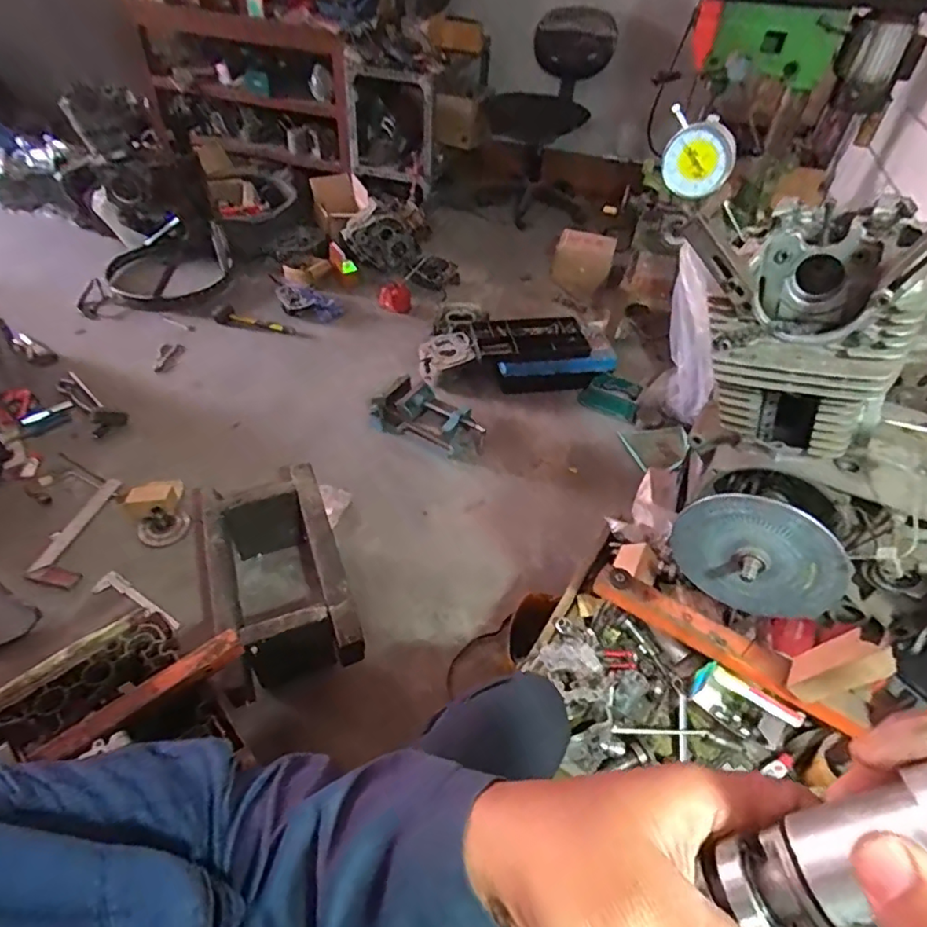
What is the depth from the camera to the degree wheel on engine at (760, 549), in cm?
55.2
